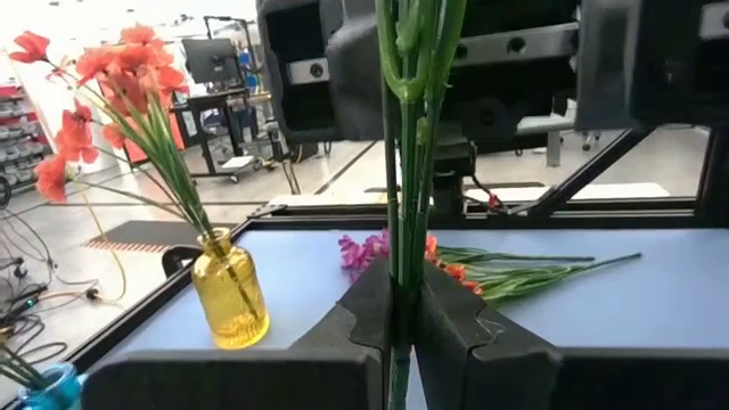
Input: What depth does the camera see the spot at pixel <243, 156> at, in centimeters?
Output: 446.0
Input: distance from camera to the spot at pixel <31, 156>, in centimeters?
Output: 460.2
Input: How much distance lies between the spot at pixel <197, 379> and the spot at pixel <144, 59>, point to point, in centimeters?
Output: 36.2
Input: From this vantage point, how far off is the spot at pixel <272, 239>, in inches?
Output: 25.4
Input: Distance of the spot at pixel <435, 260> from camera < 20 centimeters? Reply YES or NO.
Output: NO
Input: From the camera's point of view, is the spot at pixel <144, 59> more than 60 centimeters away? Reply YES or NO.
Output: NO
